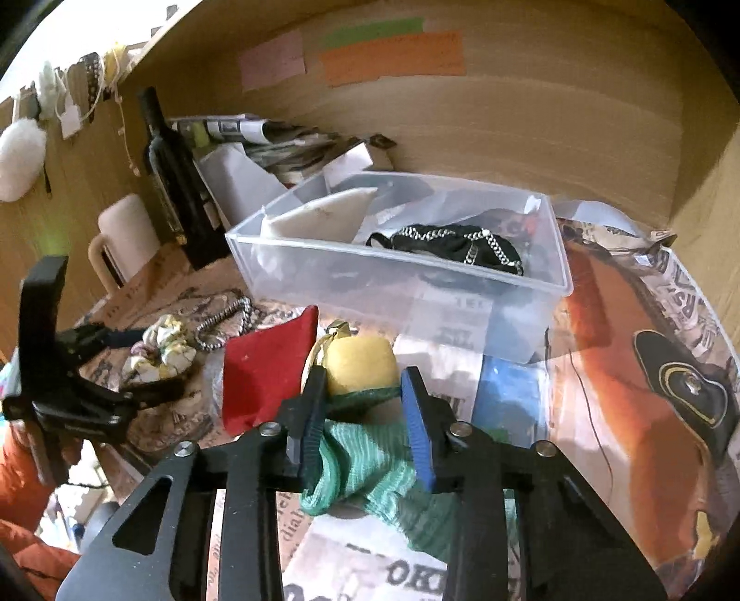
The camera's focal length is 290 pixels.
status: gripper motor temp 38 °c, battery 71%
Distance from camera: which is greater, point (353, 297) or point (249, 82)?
point (249, 82)
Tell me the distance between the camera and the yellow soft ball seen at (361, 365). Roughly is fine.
0.12 metres
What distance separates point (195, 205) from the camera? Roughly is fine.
0.32 metres
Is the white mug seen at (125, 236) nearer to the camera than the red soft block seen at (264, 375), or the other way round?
the red soft block
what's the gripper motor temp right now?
38 °c
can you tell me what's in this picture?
a black gripper is reaching over a cluttered surface covered in printed paper, with a clear plastic bin, a dark bottle, a mug and some colourful soft items around it.
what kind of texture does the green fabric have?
it has a ribbed, knitted-looking texture.
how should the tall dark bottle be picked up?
grip it firmly and keep it upright
